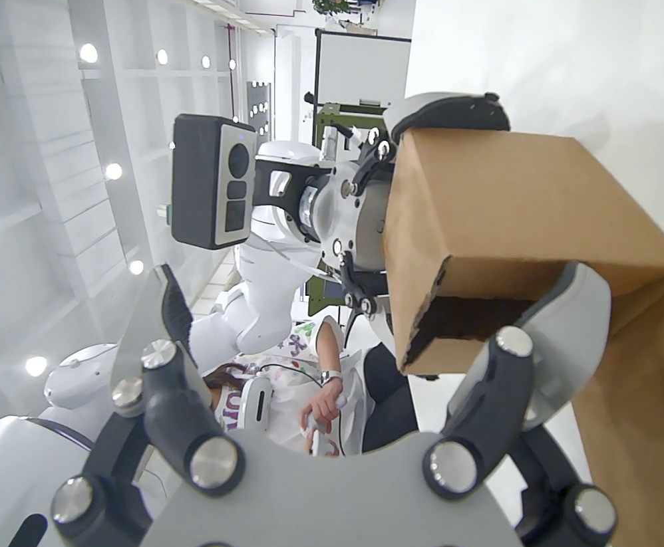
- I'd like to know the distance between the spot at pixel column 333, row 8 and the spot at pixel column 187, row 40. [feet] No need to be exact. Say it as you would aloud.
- nine feet
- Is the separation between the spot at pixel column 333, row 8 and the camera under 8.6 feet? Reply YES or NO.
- NO
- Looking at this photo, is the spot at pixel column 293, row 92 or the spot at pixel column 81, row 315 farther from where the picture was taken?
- the spot at pixel column 293, row 92
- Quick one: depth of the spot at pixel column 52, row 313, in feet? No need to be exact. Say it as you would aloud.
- fourteen feet
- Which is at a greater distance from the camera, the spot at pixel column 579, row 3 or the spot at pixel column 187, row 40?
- the spot at pixel column 187, row 40
